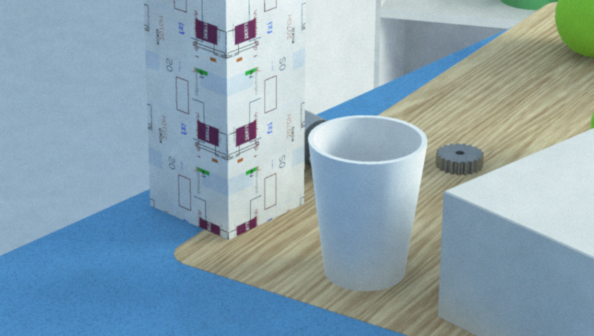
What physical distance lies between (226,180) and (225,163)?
0.44 inches

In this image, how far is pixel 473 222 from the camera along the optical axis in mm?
974

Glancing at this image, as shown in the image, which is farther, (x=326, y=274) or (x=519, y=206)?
(x=326, y=274)

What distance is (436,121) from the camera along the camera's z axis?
1.272 metres

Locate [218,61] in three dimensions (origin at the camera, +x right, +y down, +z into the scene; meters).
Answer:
(-0.046, -0.063, 1.056)

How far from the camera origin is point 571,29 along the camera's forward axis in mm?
1361

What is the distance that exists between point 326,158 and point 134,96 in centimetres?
260.8

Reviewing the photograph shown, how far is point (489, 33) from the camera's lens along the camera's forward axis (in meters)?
2.776

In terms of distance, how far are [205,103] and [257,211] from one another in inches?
3.26

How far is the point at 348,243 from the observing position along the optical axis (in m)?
1.031

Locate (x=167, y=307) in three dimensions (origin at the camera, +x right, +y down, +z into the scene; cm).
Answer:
(-7.5, 8.1, 102.8)

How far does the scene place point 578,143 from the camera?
104.3 cm

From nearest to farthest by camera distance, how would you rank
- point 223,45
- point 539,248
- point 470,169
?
point 539,248 → point 223,45 → point 470,169

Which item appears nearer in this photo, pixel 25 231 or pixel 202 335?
pixel 202 335

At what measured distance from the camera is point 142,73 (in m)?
3.703

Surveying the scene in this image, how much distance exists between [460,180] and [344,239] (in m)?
0.177

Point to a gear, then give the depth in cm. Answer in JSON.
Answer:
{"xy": [459, 159], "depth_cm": 119.2}

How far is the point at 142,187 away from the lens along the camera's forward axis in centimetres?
321.0
